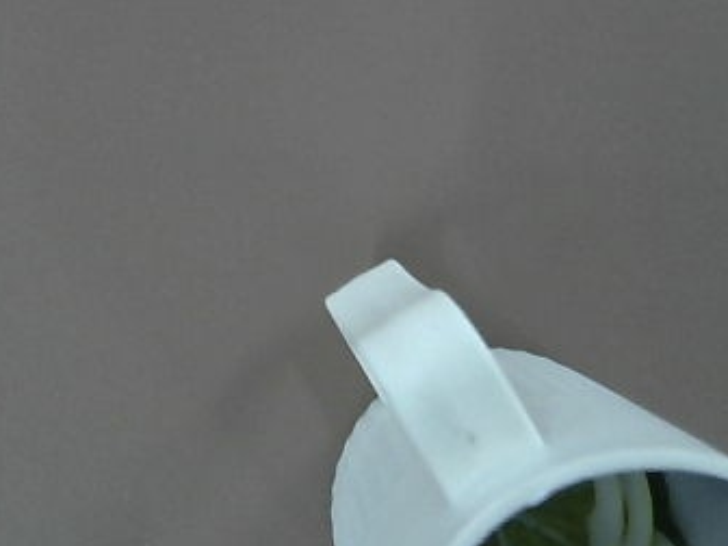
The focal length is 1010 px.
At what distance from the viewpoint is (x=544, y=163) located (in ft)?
0.781

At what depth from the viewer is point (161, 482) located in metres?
0.234

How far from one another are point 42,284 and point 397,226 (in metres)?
0.083

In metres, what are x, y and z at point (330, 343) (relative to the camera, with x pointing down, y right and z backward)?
(0.016, -0.008, -0.236)

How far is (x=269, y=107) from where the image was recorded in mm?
228

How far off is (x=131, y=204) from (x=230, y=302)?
1.26 inches

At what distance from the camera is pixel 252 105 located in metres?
0.228

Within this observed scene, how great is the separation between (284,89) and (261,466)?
3.45 inches

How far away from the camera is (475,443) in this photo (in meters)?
0.180

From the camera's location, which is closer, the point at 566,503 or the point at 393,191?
the point at 566,503

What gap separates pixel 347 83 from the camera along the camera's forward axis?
230mm

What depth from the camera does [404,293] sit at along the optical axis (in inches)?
8.81

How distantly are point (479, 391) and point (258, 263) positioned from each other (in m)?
0.068

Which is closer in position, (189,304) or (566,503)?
(566,503)

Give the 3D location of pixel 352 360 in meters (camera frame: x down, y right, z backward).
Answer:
(0.020, -0.003, -0.237)

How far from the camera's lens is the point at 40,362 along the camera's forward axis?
0.227 meters

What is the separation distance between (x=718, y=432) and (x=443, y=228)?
82 mm

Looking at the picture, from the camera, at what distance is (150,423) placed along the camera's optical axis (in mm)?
232

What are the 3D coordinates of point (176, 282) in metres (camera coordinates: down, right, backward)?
(0.002, -0.043, -0.230)

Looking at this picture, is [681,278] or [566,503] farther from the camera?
[681,278]
